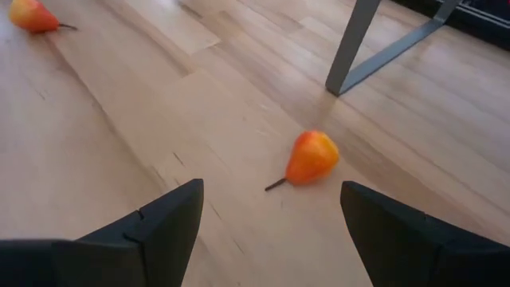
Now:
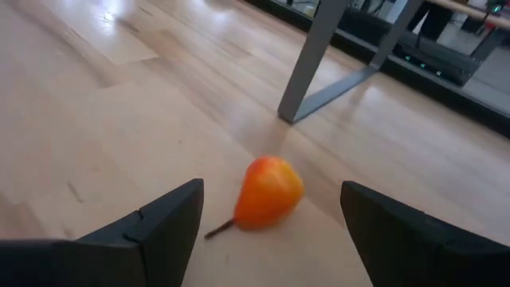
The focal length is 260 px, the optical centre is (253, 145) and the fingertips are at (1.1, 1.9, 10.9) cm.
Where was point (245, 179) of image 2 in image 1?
[293, 148]
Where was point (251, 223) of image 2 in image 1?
[298, 181]
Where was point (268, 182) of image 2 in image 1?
[311, 151]
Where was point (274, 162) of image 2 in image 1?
[316, 135]
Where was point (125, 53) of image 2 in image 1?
[194, 42]
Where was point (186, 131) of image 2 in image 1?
[248, 110]
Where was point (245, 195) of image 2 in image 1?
[293, 161]
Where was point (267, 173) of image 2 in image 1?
[310, 144]
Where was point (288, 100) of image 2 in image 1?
[334, 74]
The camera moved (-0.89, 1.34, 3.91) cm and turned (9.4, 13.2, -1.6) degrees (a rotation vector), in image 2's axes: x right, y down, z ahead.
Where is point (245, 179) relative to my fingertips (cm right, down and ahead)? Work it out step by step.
Same point in image 1: (293, 148)
Lens distortion: small, but the parallax is too slight for a reliable depth
Estimated depth ≈ 12.6 cm
Right of the camera = (x - centre x) · depth / focal length = (245 - 253) · 12.6 / 260 = -0.4 cm
Down from the camera = (y - centre y) · depth / focal length = (179 - 145) · 12.6 / 260 = 1.6 cm
From the fingertips = (right, down, depth) - fingertips = (-0.4, 1.6, 12.6) - (1.1, 1.9, 10.9) = (-1.5, -0.3, 1.7) cm
Between the fingers? no
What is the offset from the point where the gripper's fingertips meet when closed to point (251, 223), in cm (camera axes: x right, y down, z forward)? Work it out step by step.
Same point in image 1: (298, 181)
Lens distortion: small, but the parallax is too slight for a reliable depth
Estimated depth ≈ 12.2 cm
Right of the camera = (x - centre x) · depth / focal length = (251 - 253) · 12.2 / 260 = -0.1 cm
Down from the camera = (y - centre y) · depth / focal length = (223 - 145) · 12.2 / 260 = 3.7 cm
From the fingertips = (right, down, depth) - fingertips = (-0.1, 3.7, 12.2) - (1.1, 1.9, 10.9) = (-1.2, 1.8, 1.3) cm
Between the fingers? no
